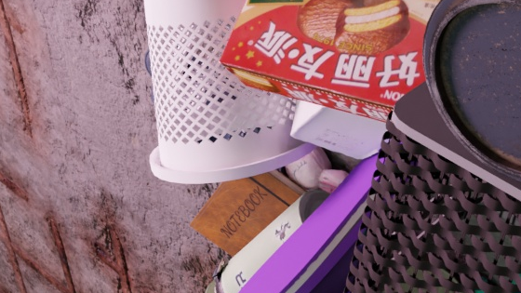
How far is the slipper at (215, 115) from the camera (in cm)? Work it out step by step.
Edges: (149, 155), (303, 155)
True span across the line of sight ≈ 20.1 cm
Apparent span = 303 - 149 = 154 px
Focal length ≈ 850 px
Depth = focal length × true span / apparent span = 850 × 20.1 / 154 = 110.9 cm
